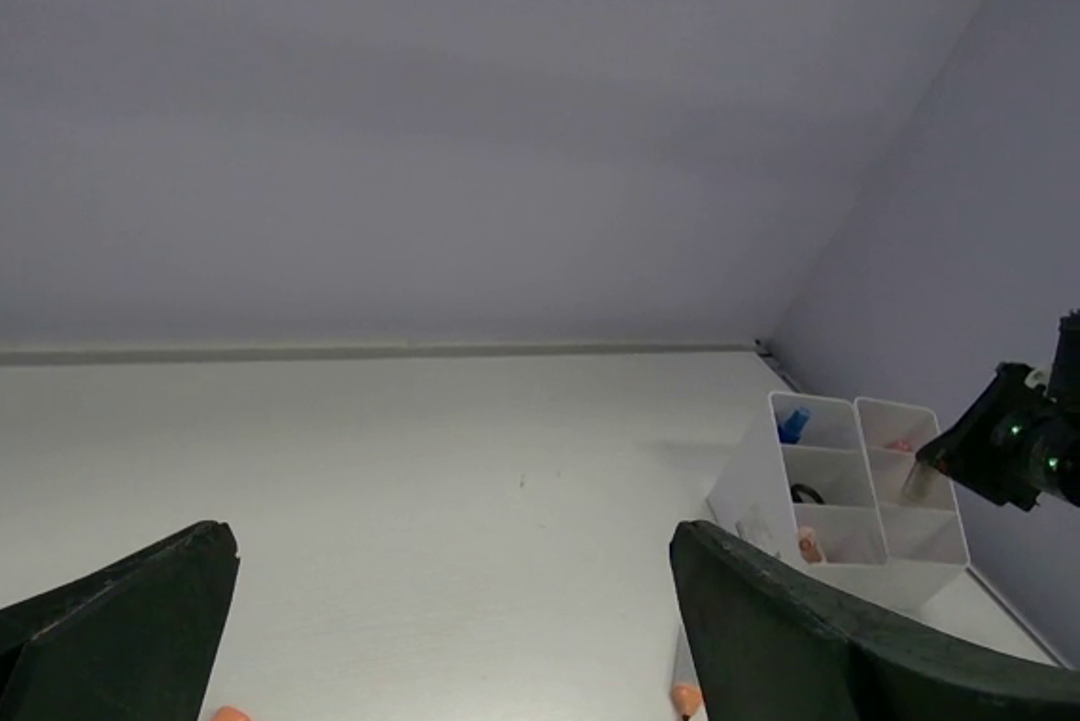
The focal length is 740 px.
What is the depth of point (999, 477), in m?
0.561
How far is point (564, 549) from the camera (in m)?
0.643
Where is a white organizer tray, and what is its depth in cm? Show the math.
Location: (846, 453)
Edge pixels: (749, 433), (966, 541)
Size in the image = √((966 − 749)² + (541 − 433)²) = 242 px
Real size ≈ 22.3 cm
Distance from the camera = focal length × real size / size in the image = 740 × 22.3 / 242 = 68.2 cm
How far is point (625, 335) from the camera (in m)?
0.950
